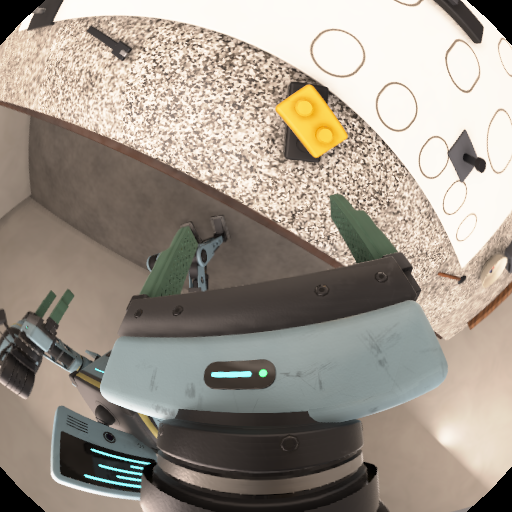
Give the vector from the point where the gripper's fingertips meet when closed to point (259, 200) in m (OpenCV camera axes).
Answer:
(0.005, -0.082, 0.234)

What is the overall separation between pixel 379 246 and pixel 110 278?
71.29 inches

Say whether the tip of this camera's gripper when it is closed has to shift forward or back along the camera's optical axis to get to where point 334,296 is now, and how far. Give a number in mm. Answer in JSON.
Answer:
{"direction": "back", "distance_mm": 94}

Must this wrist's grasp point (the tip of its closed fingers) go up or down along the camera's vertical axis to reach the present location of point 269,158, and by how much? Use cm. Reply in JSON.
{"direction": "up", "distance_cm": 14.7}

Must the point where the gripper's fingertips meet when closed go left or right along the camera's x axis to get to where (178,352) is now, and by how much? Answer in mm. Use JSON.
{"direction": "left", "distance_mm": 26}

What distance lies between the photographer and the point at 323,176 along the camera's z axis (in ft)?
1.118

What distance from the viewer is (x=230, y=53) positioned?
0.670ft

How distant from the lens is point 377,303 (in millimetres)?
49

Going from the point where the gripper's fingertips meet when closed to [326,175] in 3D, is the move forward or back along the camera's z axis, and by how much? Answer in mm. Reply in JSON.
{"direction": "forward", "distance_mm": 188}

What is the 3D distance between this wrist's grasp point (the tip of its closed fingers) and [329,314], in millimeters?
109

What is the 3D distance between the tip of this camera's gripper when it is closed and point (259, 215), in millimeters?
307

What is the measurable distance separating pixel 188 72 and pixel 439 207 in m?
0.599

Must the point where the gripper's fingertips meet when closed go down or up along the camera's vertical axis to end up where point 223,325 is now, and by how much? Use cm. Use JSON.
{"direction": "down", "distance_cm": 4.9}

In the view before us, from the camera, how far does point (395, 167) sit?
30.4 centimetres

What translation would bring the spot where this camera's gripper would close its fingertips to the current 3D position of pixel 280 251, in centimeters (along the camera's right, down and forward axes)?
(17.0, -0.4, 124.7)

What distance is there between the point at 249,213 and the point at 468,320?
1.483 meters

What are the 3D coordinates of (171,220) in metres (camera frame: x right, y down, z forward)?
(-0.585, -0.246, 1.284)

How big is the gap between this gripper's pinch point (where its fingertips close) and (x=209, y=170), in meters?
0.256

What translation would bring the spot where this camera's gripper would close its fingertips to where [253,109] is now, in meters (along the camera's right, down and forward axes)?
(-0.007, -0.218, 0.122)

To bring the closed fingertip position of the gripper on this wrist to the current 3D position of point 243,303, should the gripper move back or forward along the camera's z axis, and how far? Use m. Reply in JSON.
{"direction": "back", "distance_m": 0.087}
